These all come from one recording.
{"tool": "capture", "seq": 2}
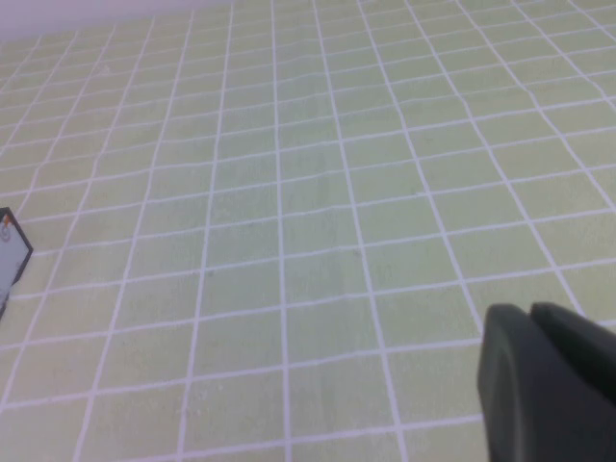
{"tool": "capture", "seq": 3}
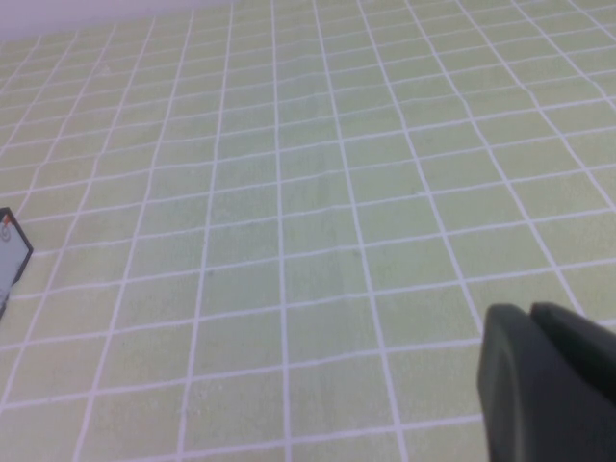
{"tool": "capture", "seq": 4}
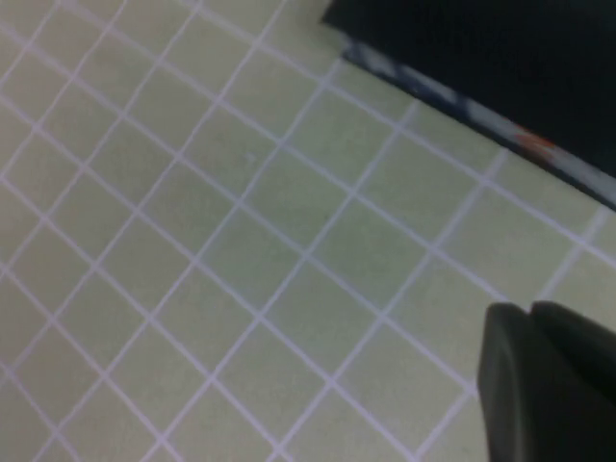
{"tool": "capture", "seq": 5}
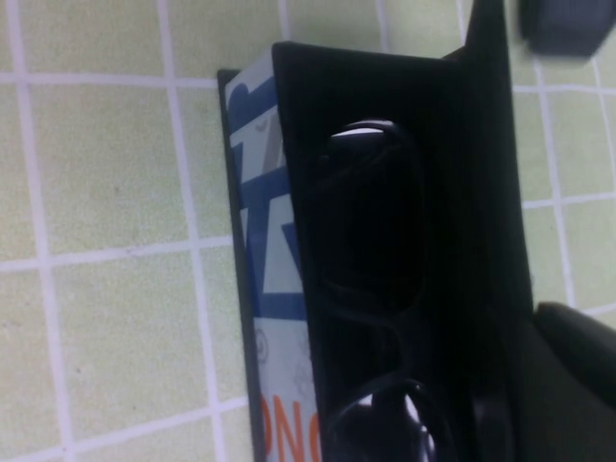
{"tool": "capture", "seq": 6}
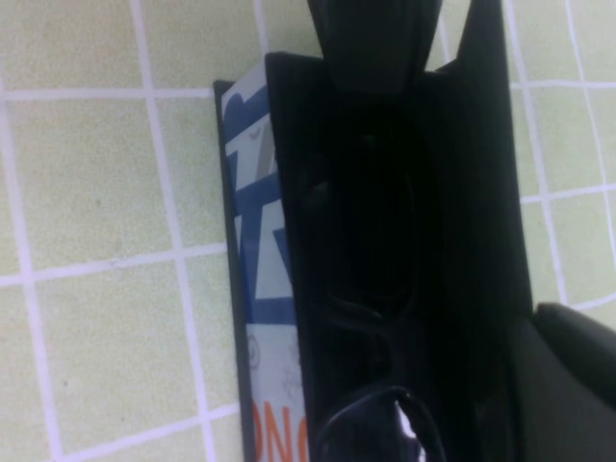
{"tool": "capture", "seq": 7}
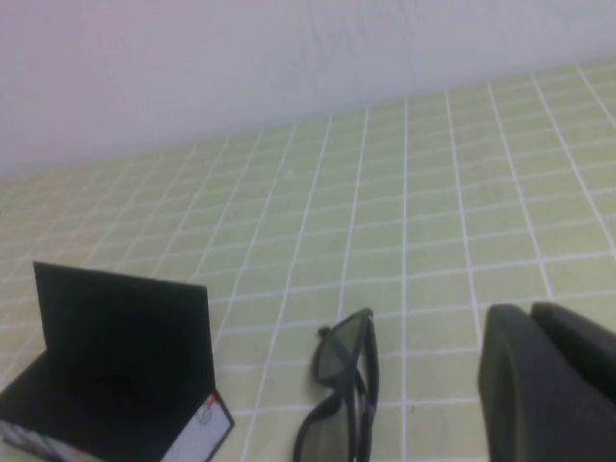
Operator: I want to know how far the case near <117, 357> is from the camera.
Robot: 39.0 centimetres
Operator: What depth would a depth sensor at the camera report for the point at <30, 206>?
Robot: 84.4 centimetres
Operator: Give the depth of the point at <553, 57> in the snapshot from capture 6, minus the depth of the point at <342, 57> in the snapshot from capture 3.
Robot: -30.4 centimetres
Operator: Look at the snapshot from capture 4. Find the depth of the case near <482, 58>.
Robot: 25.4 centimetres
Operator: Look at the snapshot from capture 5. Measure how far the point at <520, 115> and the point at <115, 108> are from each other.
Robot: 15.8 centimetres
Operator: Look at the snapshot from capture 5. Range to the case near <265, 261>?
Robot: 15.6 centimetres
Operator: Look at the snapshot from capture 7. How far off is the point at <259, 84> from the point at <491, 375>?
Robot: 67.7 centimetres
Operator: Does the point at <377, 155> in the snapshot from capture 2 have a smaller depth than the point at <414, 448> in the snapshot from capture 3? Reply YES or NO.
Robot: NO
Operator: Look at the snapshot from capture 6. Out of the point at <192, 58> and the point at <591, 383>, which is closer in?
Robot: The point at <591, 383>
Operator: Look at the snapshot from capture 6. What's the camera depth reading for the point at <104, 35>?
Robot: 16.9 centimetres
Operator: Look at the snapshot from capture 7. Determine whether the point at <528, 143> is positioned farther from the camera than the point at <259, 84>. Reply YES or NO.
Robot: NO
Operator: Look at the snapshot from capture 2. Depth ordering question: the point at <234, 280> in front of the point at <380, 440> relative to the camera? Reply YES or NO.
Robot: NO
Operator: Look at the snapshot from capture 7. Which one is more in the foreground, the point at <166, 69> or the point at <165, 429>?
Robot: The point at <165, 429>
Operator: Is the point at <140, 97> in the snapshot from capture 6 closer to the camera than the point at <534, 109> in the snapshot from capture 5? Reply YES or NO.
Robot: YES
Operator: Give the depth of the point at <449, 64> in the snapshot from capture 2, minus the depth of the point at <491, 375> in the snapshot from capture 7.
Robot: 41.5 centimetres
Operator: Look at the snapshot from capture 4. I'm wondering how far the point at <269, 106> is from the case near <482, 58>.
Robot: 11.6 centimetres
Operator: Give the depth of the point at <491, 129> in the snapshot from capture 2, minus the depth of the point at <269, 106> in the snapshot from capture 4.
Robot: 11.4 centimetres
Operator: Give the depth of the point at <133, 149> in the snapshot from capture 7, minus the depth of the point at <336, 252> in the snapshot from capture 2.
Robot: 49.6 centimetres
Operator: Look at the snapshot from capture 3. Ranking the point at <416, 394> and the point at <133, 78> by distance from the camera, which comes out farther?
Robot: The point at <133, 78>
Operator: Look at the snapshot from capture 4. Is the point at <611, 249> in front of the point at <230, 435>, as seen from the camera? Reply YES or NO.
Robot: YES
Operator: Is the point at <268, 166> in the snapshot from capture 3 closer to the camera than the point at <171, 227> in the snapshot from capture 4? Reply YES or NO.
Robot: NO
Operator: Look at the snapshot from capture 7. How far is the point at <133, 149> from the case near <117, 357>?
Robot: 52.3 centimetres
